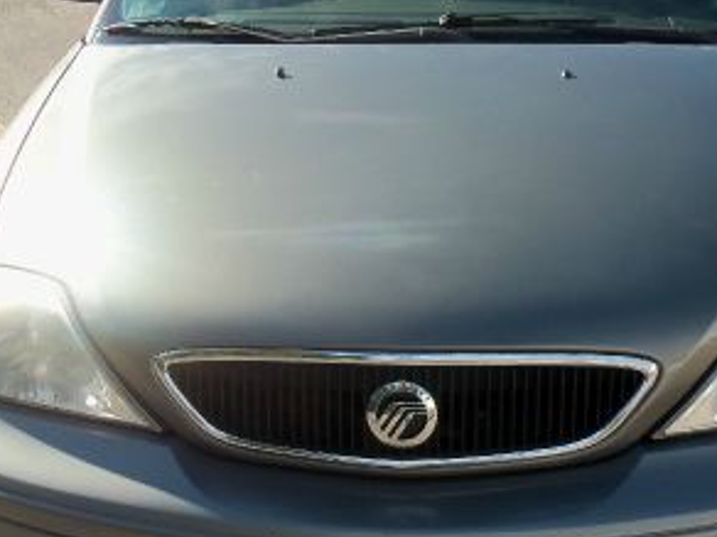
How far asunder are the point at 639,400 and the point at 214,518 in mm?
738

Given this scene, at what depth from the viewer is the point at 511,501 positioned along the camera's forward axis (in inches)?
86.5

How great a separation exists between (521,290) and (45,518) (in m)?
0.92

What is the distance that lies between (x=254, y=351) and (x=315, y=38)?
1.26 meters

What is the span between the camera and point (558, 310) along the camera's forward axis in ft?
7.39

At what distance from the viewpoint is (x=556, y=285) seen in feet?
7.51

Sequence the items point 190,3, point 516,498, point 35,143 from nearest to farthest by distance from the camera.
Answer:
point 516,498 < point 35,143 < point 190,3

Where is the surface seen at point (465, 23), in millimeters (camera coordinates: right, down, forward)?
(266, -611, 3336)

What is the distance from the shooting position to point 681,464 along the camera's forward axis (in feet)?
7.33

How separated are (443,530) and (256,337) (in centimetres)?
45

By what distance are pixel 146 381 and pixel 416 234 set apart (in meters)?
0.55

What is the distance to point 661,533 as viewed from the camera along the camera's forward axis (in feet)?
7.12

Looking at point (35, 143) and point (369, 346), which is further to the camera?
point (35, 143)

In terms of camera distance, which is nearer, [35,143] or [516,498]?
[516,498]

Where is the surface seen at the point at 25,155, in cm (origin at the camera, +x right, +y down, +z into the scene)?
(-71, -24, 287)

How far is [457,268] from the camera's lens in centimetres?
232

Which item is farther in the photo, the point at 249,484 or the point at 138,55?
the point at 138,55

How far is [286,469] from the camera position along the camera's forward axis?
2.28 m

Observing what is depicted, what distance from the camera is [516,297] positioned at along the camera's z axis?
2.27 meters

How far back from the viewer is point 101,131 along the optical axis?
290cm

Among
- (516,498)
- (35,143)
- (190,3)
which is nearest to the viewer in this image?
(516,498)

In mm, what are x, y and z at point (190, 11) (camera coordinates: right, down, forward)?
(-443, -679, 3534)

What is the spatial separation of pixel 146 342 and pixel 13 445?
32 cm
